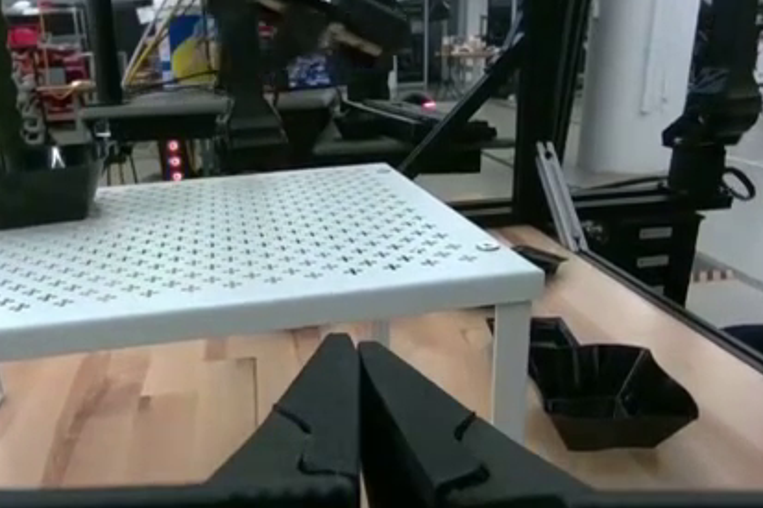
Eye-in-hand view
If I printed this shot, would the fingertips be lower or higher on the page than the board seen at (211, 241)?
lower
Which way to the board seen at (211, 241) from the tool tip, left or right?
left
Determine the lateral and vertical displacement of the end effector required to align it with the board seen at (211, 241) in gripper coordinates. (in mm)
left: 58, down: 35
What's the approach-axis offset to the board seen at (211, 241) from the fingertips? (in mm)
181
